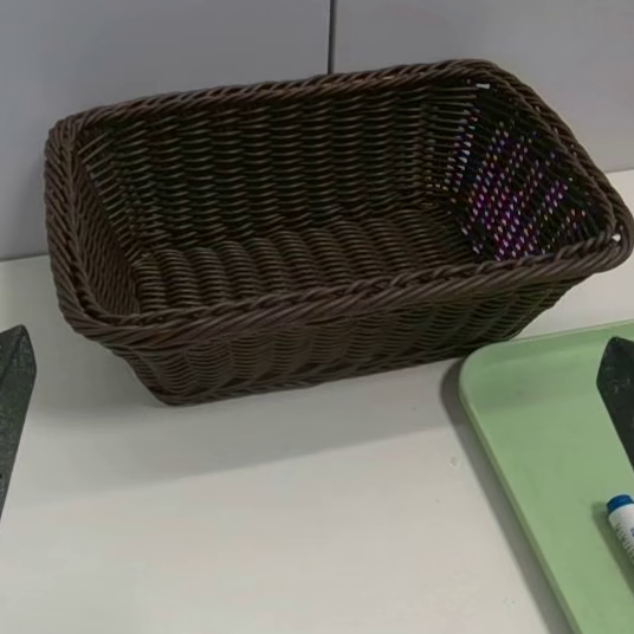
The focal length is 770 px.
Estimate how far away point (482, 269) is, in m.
0.374
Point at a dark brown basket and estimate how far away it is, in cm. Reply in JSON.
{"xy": [328, 222], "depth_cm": 53.9}
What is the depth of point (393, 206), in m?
0.544
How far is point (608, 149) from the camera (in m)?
0.576
